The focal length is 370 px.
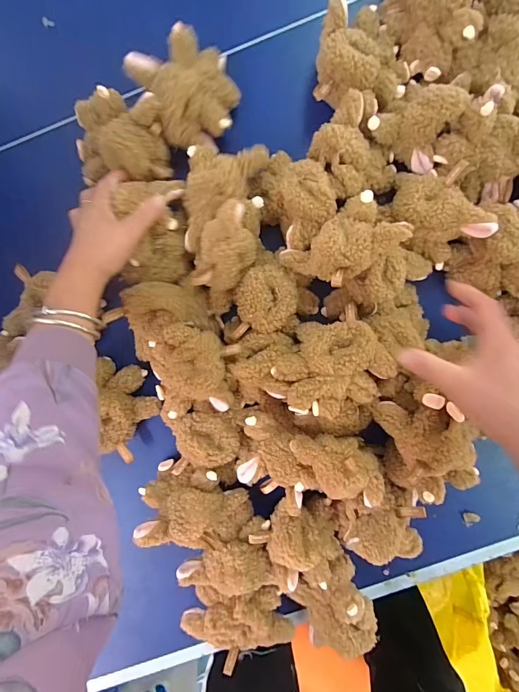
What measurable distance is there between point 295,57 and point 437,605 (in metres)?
1.154

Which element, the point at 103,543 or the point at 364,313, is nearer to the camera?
the point at 103,543

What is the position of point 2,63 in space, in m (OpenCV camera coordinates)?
(-0.384, -0.423, 0.547)

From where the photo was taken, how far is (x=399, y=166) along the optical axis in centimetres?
46.3

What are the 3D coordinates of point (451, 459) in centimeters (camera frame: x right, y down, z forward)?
(20.7, 12.2, 39.4)

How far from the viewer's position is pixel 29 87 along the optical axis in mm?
575

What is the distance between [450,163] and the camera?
43.2 cm

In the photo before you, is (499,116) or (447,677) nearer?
(499,116)

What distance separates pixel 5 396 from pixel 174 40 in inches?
17.06

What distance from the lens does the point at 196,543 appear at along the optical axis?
445 millimetres

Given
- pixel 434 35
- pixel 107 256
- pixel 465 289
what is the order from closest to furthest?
pixel 465 289, pixel 107 256, pixel 434 35

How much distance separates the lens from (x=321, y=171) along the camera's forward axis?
41.8 cm

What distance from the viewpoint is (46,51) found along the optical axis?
569 millimetres

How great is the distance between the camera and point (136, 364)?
50.5cm

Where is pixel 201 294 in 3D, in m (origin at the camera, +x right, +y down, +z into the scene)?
(-0.073, -0.065, 0.459)

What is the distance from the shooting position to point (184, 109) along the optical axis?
1.420 ft

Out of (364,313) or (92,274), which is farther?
(364,313)

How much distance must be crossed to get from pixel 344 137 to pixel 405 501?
17.21 inches

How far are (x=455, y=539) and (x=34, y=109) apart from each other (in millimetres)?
909

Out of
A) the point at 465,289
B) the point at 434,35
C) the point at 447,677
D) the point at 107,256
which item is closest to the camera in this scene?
the point at 465,289

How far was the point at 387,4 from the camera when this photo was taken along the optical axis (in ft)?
1.452

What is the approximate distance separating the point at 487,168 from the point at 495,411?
310mm

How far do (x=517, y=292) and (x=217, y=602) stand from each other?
0.535m
